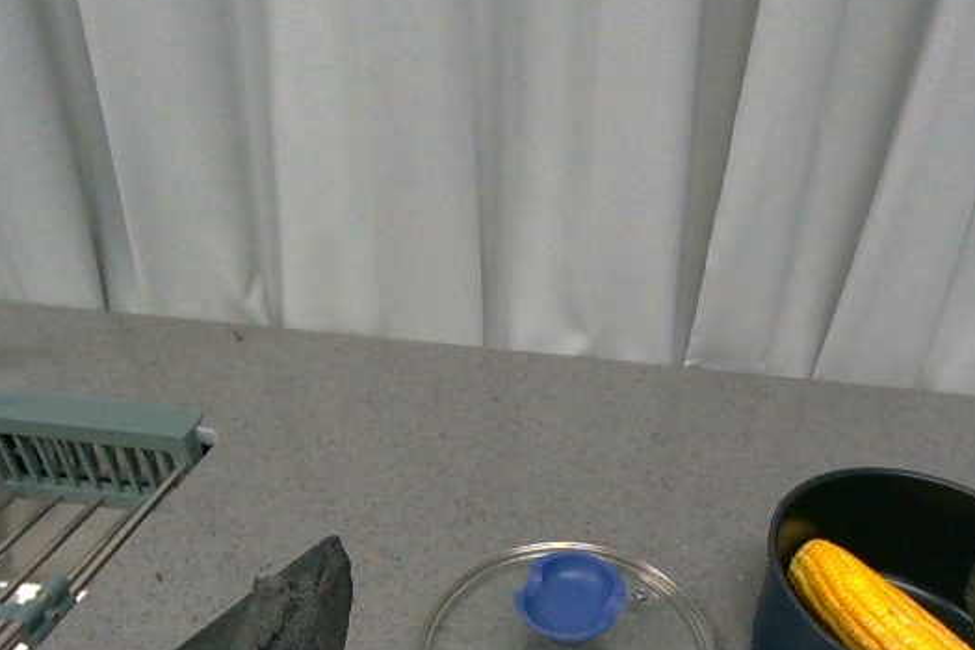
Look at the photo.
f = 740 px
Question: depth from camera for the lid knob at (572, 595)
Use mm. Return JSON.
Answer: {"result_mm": 408}

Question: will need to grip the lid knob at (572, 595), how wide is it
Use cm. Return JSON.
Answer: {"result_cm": 5}

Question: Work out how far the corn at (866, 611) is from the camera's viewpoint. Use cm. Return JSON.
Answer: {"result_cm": 39}

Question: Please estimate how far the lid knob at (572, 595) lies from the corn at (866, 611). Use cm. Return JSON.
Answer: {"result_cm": 16}

